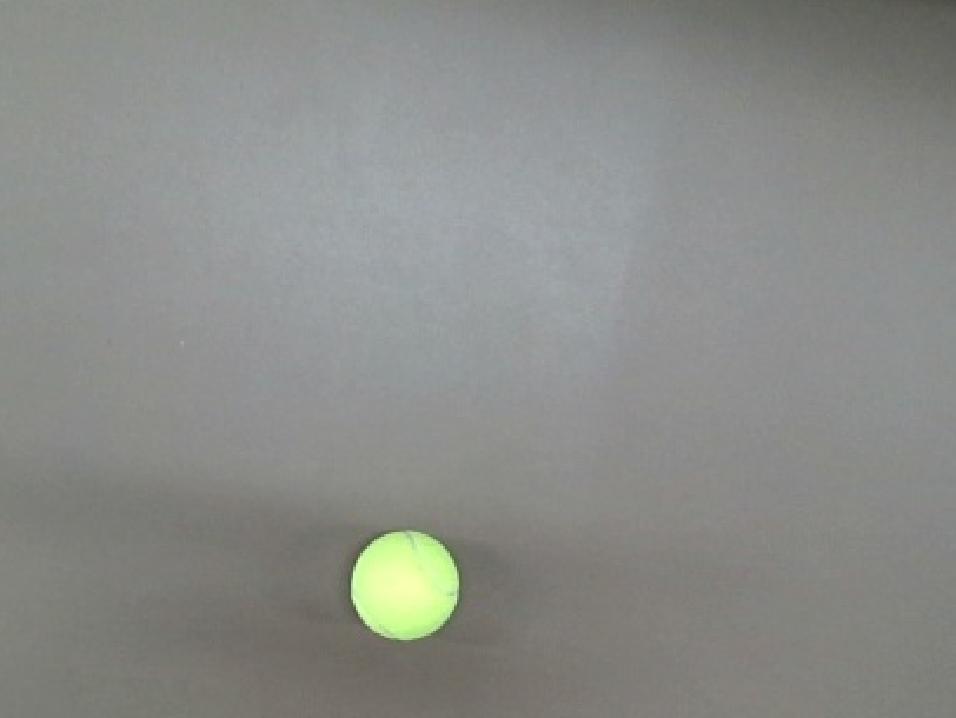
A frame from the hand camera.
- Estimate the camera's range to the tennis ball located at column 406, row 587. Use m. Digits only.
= 0.541
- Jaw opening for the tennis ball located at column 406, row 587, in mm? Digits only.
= 67
